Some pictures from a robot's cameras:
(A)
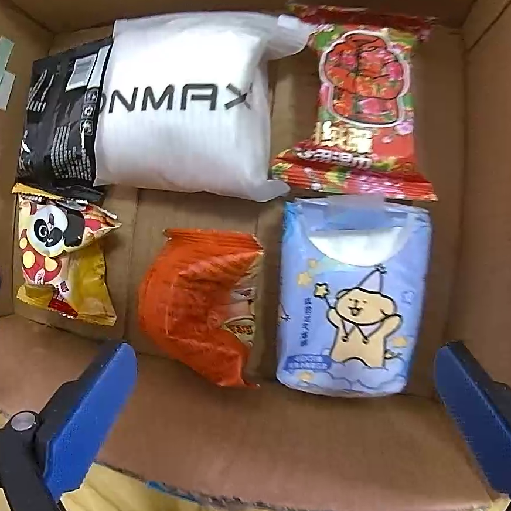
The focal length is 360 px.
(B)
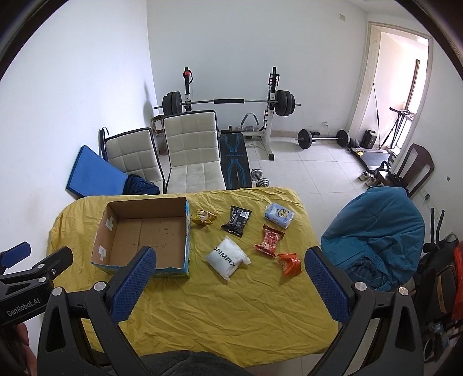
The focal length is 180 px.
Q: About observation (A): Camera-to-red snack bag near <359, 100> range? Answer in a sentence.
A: In camera coordinates, the red snack bag near <359, 100> has a depth of 167 mm.
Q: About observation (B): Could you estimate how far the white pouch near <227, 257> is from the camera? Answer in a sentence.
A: The white pouch near <227, 257> sits 526 mm from the camera.
